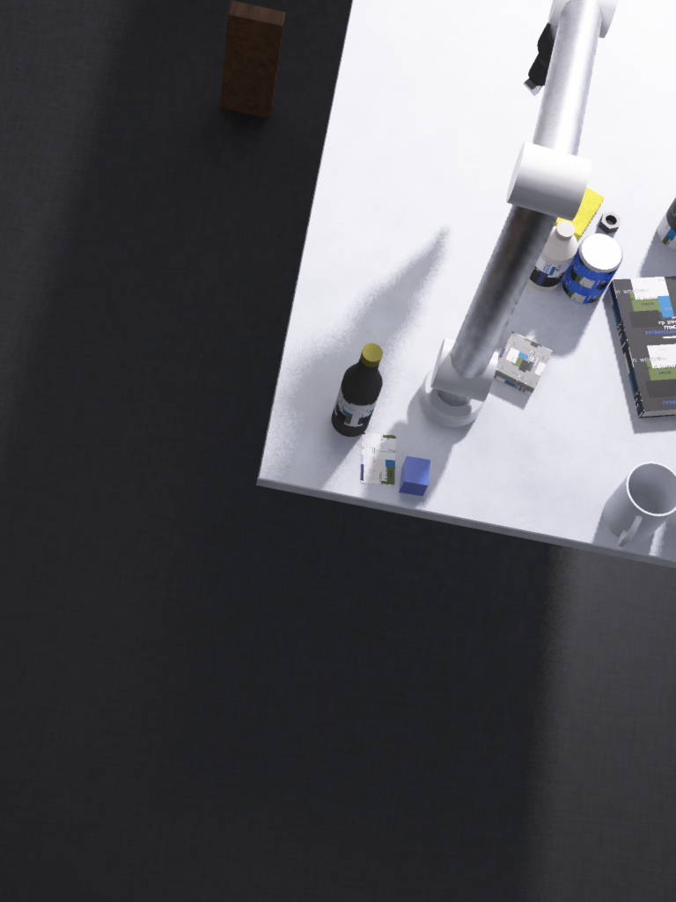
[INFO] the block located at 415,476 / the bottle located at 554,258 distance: 44 cm
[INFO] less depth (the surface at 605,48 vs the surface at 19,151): the surface at 605,48
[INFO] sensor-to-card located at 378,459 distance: 221 cm
